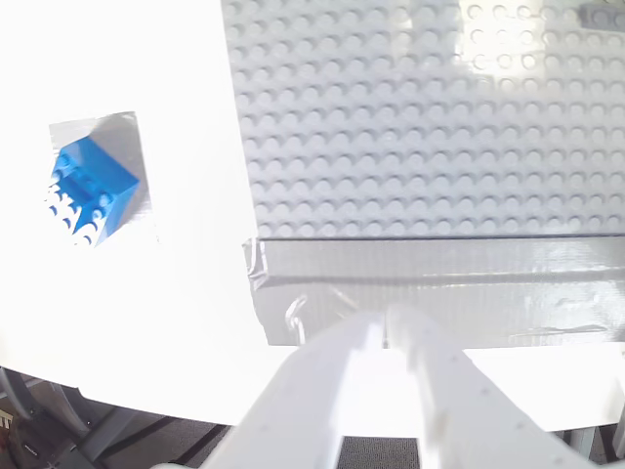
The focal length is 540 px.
I'm wondering how far the point at (406, 297) is from the point at (95, 182). Report lengths in cm. A rough figure will do. Use a full sentence.
A string stretched from the point at (95, 182) to the point at (406, 297) would measure 13 centimeters.
distance from camera to the grey baseplate @ (410, 128), in cm? A rough figure will do. Use a full sentence.
The estimated depth of the grey baseplate @ (410, 128) from the camera is 17 centimeters.
So how far away from us is the silver tape strip @ (439, 278) in this picture, in cm? A rough figure will do. Use a full sentence.
Seen from the camera, the silver tape strip @ (439, 278) lies at a depth of 19 centimeters.
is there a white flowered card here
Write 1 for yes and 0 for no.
0
Estimate how far from the lens the point at (170, 148) is. Report lengths in cm. A rough figure will do. Use a full sentence.
Along the camera's viewing axis, the point at (170, 148) is 19 centimeters out.
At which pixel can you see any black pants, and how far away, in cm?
I can't find the black pants in this picture.
